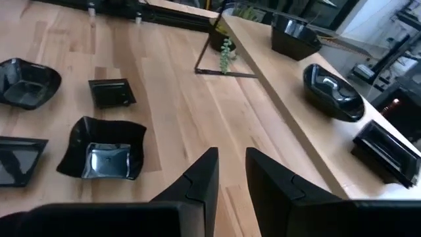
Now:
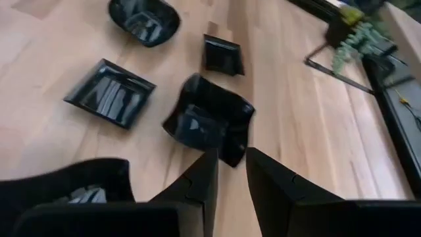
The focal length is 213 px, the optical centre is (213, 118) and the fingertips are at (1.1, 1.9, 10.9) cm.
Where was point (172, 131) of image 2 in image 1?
[69, 172]
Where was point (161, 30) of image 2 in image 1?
[45, 90]
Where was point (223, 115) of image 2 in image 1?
[123, 141]
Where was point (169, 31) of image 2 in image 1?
[51, 89]
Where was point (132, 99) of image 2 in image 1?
[27, 159]
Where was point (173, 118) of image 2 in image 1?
[72, 161]
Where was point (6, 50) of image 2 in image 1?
out of view
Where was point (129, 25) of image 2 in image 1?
[7, 96]
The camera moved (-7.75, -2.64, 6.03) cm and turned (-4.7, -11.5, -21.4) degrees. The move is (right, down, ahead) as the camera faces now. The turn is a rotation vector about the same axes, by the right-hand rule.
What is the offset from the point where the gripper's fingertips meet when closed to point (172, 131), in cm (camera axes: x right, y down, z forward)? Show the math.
Match in image 1: (69, 172)
Lens distortion: small
Corrected for the turn = (69, 172) rotated by (4.7, 11.5, 21.4) degrees = (119, 107)
Disparity in x = 119 - 172 = -53 px
Pixels from centre = 119 - 213 = -94 px
Depth = (focal length × move right - pixels from centre × move ahead) / disparity = (213 × (-7.75) - (-94) × 6.03) / (-53) = (-1650.75 - (-566.82)) / (-53) = -1083.93 / (-53) = 20.5 cm
Right of the camera = (x - centre x) × depth / focal length = (172 - 213) × 20.5 / 213 = -3.9 cm
Down from the camera = (y - centre y) × depth / focal length = (131 - 118) × 20.5 / 213 = 1.3 cm
From the fingertips = (right, down, depth) - fingertips = (-3.9, 1.3, 20.5) - (1.1, 1.9, 10.9) = (-5.0, -0.6, 9.6) cm
Would the fingertips close on that exact spot? no
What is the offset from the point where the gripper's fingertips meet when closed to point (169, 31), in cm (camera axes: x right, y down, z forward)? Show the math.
Match in image 1: (51, 89)
Lens distortion: small
Corrected for the turn = (51, 89) rotated by (4.7, 11.5, 21.4) degrees = (128, 31)
Disparity in x = 128 - 169 = -41 px
Pixels from centre = 128 - 213 = -85 px
Depth = (focal length × move right - pixels from centre × move ahead) / disparity = (213 × (-7.75) - (-85) × 6.03) / (-41) = (-1650.75 - (-512.55)) / (-41) = -1138.2 / (-41) = 27.8 cm
Right of the camera = (x - centre x) × depth / focal length = (169 - 213) × 27.8 / 213 = -5.7 cm
Down from the camera = (y - centre y) × depth / focal length = (31 - 118) × 27.8 / 213 = -11.4 cm
From the fingertips = (right, down, depth) - fingertips = (-5.7, -11.4, 27.8) - (1.1, 1.9, 10.9) = (-6.8, -13.3, 16.9) cm
Would the fingertips close on that exact spot? no
